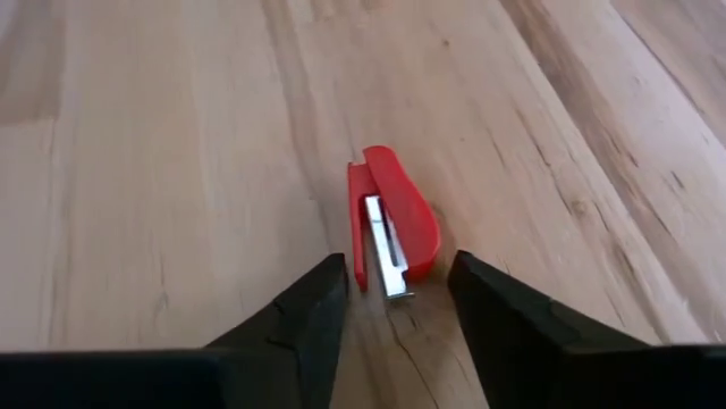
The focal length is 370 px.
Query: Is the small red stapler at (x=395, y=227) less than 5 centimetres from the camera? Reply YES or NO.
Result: NO
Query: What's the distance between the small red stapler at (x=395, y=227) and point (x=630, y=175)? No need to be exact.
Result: Approx. 8 centimetres
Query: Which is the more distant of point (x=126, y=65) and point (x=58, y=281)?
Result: Point (x=126, y=65)
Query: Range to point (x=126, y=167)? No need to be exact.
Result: Approx. 11 centimetres
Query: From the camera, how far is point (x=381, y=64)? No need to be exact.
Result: Approx. 13 centimetres
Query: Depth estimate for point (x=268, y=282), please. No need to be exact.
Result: Approx. 10 centimetres
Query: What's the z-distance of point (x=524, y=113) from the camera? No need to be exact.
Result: Approx. 12 centimetres
